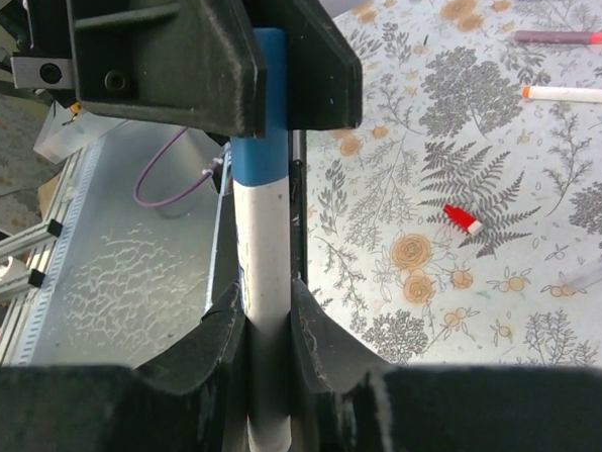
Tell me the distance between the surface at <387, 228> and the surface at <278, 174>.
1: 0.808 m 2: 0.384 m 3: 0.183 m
2

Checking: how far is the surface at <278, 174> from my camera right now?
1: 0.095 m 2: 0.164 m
1

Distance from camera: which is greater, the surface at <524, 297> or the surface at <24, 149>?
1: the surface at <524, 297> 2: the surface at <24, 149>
2

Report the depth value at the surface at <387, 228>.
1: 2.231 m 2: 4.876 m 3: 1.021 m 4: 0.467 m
4

